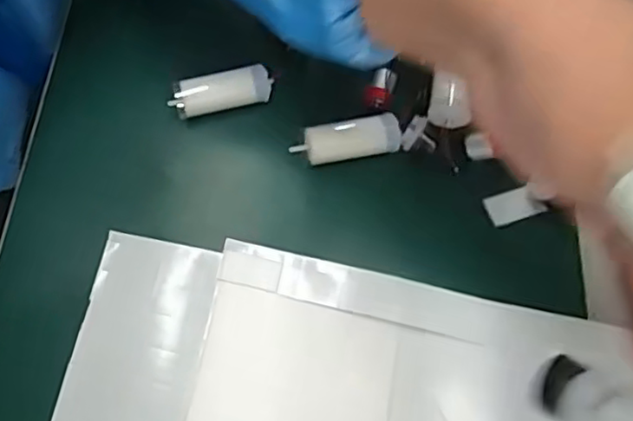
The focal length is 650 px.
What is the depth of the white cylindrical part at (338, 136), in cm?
34.5
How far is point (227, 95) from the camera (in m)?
0.35
